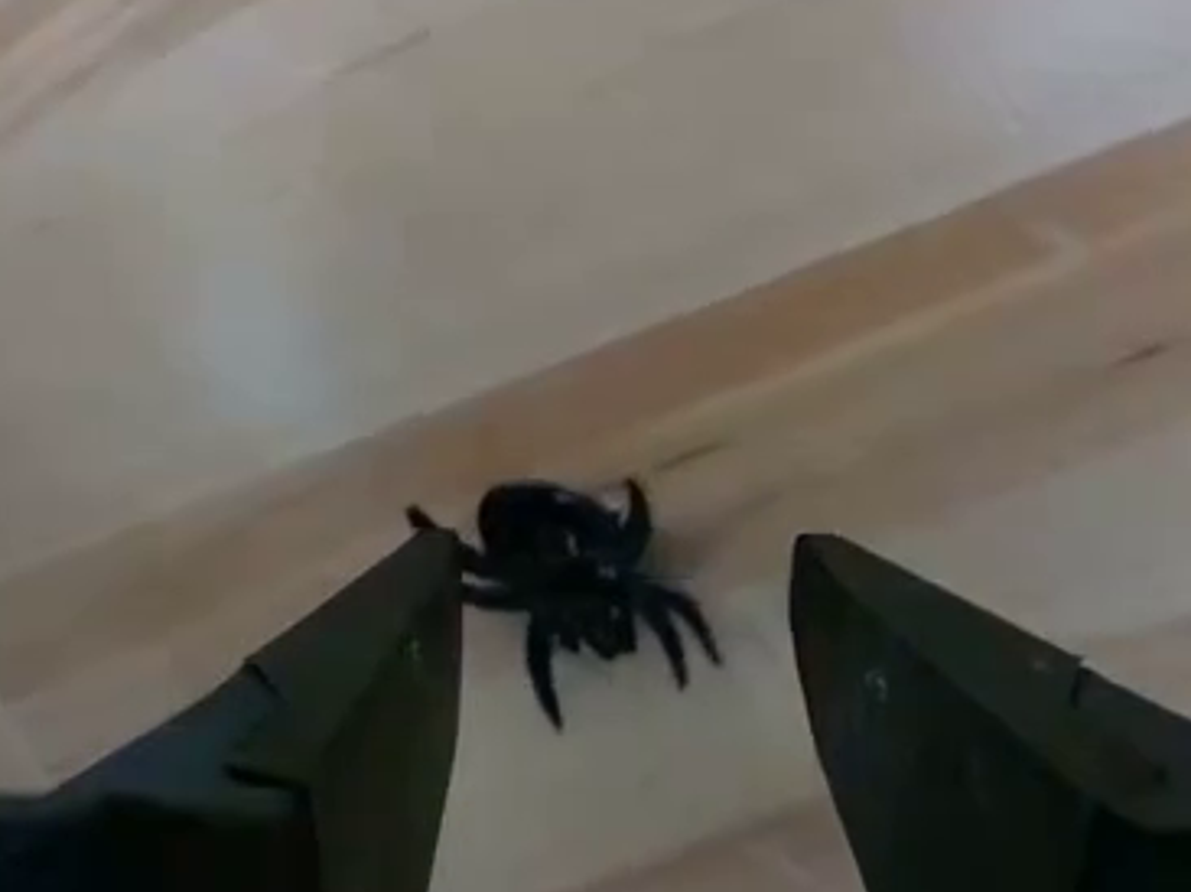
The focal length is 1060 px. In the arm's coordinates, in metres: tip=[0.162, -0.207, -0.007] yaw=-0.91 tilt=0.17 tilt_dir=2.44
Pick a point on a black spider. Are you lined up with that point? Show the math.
Black spider: at (561, 561)
Spot straight below the gripper: (635, 566)
Gap right in the image ~ -0.008 m
Gap up in the image ~ 0.001 m
Image right, in the arm's axes = (cos(yaw), sin(yaw)) = (cos(-0.91), sin(-0.91)) = (0.614, -0.790)
Image up, in the arm's axes = (-sin(yaw), cos(yaw)) = (0.790, 0.614)
Move = gap right * image right + gap up * image up = -0.008 * (0.614, -0.790) + 0.001 * (0.790, 0.614) = (-0.004, 0.007) m
Goal = tip + move = (0.162, -0.207) + (-0.004, 0.007) = (0.158, -0.200) m
Length of the move = sqrt((-0.004)**2 + 0.007**2) = 0.008 m
Lined up (within 0.02 m)? 0.008 < 0.02, so yes
